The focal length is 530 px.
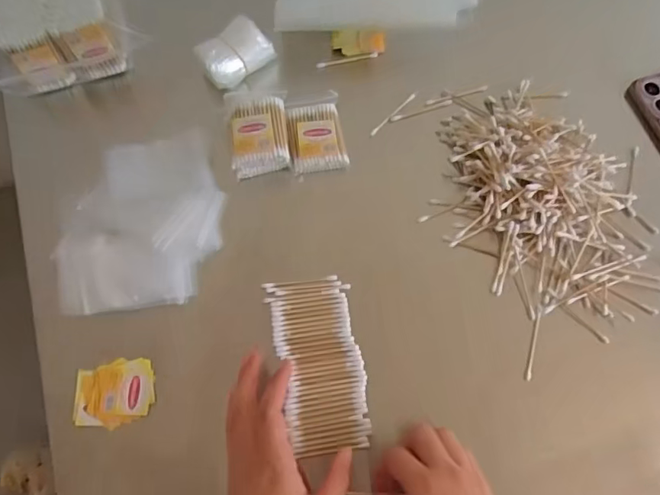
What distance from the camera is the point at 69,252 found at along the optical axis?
0.501m

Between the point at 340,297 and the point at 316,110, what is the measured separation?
19.8 cm

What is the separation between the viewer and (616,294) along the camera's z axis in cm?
50.7

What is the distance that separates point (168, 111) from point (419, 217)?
302 millimetres

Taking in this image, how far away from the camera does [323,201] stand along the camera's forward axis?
0.540 m

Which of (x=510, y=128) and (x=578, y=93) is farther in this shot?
(x=578, y=93)

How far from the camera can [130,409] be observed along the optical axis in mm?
462

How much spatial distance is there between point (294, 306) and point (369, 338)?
0.079 metres

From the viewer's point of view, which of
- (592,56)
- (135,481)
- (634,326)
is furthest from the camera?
(592,56)

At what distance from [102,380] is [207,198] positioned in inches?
7.58

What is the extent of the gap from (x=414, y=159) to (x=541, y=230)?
14.4 cm

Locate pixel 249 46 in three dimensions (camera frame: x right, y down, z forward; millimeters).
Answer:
(-84, -212, 560)

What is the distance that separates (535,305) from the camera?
498 millimetres

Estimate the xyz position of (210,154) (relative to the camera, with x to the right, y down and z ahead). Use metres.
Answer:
(-0.124, -0.097, 0.554)

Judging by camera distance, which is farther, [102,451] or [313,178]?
[313,178]

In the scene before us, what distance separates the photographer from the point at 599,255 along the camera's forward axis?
1.687 ft

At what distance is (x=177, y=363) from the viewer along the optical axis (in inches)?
18.85

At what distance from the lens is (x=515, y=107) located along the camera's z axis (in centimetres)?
56.4

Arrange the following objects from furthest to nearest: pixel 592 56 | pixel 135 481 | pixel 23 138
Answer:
pixel 592 56 → pixel 23 138 → pixel 135 481

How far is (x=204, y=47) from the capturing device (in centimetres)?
55.5

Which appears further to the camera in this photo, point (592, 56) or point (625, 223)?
point (592, 56)

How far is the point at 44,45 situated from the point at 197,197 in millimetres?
215

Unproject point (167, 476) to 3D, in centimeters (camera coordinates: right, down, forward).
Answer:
(-13.6, 19.2, 44.5)
